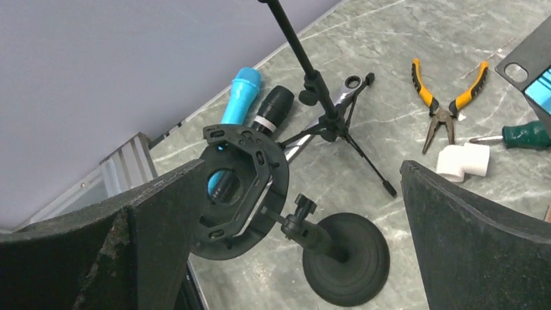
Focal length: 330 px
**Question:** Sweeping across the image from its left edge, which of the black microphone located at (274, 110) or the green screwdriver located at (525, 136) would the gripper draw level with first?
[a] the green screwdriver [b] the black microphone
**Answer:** [b]

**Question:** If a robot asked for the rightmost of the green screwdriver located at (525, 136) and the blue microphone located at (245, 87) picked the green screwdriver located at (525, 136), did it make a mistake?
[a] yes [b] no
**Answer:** [b]

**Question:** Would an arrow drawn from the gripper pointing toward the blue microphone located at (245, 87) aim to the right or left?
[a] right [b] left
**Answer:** [b]

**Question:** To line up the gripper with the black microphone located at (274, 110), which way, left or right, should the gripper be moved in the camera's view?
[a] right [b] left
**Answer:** [b]

